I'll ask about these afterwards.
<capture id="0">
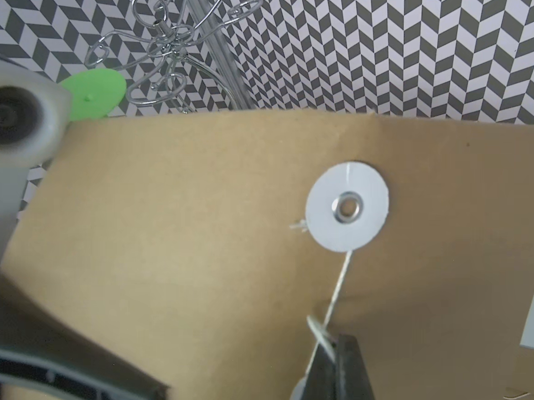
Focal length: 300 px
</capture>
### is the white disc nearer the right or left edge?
Right.

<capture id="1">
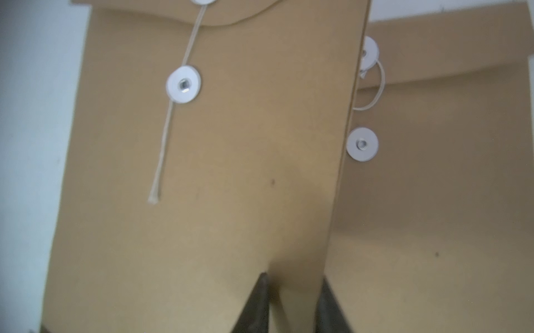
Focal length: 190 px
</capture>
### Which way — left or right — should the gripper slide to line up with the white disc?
Right.

